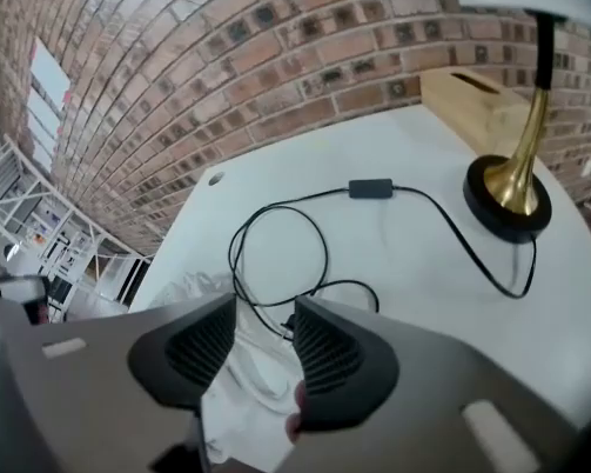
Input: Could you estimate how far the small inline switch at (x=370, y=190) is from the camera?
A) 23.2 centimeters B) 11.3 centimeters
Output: A
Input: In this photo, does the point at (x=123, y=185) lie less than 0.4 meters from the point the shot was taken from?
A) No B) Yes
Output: A
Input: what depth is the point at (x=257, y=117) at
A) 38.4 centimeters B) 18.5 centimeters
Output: A
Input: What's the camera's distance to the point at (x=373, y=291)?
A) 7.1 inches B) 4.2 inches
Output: A
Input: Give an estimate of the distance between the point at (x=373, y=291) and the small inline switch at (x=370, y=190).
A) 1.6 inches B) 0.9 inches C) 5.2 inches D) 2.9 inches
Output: C
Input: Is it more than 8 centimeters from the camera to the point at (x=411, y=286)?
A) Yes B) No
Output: A
